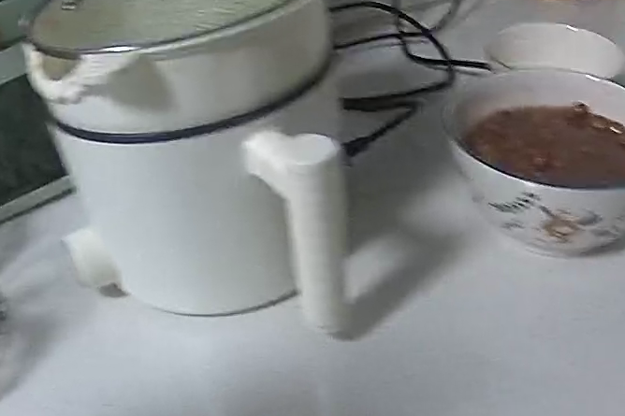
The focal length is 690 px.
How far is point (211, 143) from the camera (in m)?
0.33
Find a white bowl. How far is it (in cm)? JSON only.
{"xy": [530, 46], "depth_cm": 50.5}
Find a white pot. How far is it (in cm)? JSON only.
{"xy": [197, 147], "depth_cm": 32.7}
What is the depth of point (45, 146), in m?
0.52
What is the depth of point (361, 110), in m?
0.57
